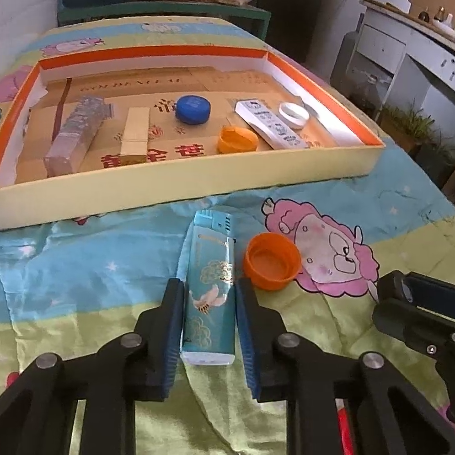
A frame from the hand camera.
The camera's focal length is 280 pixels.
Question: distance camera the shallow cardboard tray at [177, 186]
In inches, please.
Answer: Around 6.3 in.

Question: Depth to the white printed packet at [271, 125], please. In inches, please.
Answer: Around 8.8 in.

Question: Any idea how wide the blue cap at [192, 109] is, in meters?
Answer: Around 0.030 m.

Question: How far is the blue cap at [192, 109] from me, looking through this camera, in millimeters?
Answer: Around 219 mm.

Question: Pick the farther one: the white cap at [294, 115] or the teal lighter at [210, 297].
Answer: The white cap.

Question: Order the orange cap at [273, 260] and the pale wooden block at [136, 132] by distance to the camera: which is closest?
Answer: The orange cap.

